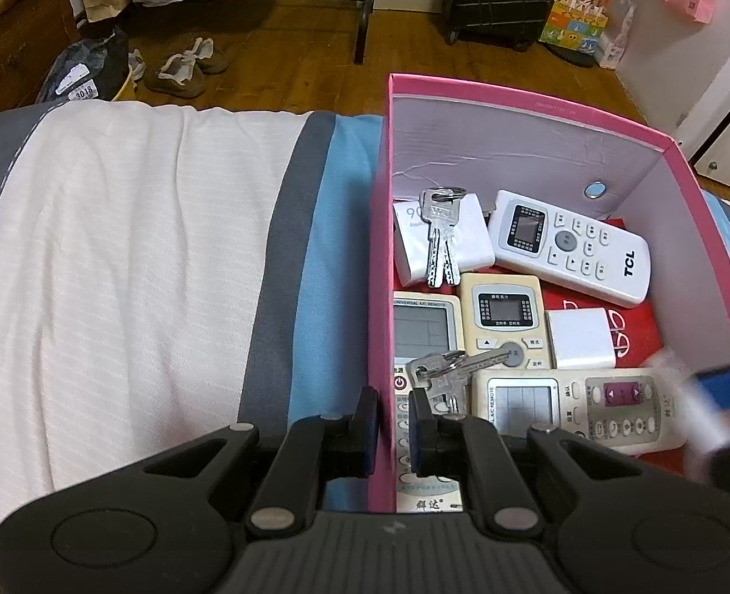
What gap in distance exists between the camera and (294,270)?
270 millimetres

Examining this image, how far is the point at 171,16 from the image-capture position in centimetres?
116.1

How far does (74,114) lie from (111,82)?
38.1cm

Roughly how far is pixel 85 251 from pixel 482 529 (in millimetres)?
317

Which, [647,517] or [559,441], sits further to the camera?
[559,441]

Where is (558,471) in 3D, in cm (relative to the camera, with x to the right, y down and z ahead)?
(3.7, 3.4, 6.9)

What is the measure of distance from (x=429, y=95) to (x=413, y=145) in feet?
0.126

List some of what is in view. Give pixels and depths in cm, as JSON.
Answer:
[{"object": "striped bedspread", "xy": [137, 248], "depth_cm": 26.7}, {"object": "white adapter", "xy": [473, 236], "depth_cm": 25.1}, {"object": "TCL remote", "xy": [573, 245], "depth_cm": 25.8}, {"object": "pink box", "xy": [526, 103], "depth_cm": 21.7}, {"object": "white charger", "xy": [581, 337], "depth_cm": 23.1}, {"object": "cream remote", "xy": [506, 320], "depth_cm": 24.3}]

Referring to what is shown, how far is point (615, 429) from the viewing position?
0.194 meters

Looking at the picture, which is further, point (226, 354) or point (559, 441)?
point (226, 354)

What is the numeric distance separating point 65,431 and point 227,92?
39.97 inches

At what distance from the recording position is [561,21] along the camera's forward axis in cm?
119.8

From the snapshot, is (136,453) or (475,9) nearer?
(136,453)

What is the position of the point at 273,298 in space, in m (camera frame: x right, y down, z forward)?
(-0.058, 0.001, 0.261)

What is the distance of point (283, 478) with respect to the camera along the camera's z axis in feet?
0.235

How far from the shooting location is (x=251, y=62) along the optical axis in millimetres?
1054

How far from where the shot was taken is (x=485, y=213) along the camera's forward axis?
290mm

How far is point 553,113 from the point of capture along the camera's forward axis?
0.722 feet
